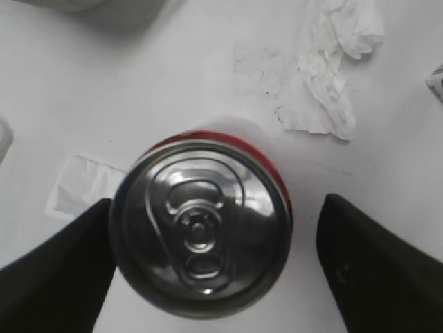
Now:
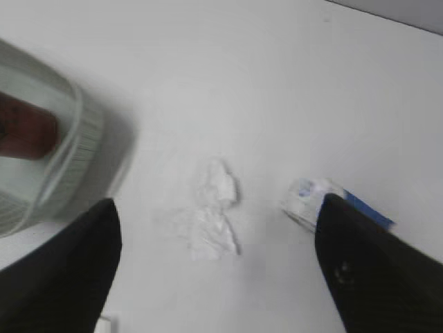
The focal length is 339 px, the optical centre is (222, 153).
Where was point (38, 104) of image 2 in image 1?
out of view
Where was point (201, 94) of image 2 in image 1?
out of view
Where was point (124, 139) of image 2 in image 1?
out of view
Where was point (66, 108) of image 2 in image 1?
out of view
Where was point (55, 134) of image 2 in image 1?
out of view
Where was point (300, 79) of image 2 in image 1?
out of view
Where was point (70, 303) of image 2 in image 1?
on the gripper
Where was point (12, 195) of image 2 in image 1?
out of view
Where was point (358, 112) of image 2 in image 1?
out of view
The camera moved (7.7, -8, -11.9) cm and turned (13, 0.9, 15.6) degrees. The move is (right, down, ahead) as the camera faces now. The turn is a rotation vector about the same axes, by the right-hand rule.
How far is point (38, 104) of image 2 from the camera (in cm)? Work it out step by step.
In image 1: out of view, so can't triangulate
Depth: about 37.4 cm
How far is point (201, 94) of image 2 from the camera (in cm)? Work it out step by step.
In image 1: out of view, so can't triangulate
Depth: about 36.6 cm
